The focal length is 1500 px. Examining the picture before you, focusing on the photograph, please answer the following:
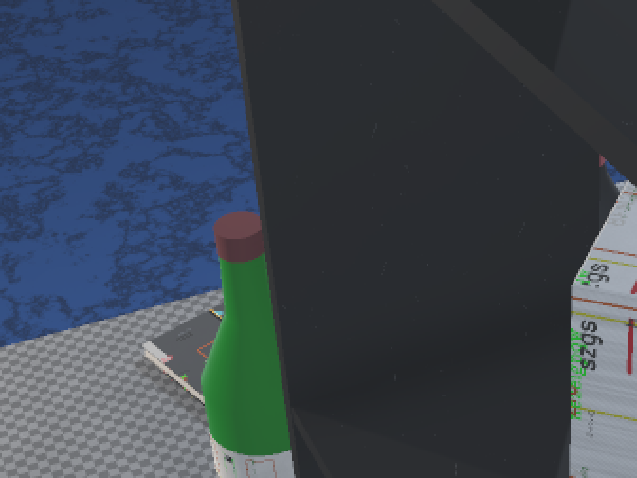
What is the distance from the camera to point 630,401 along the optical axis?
46.3 centimetres

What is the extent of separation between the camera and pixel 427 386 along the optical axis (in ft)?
2.42

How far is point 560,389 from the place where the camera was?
28.53 inches

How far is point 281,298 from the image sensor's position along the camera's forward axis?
69.9 centimetres

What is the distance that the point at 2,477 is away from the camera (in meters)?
1.19
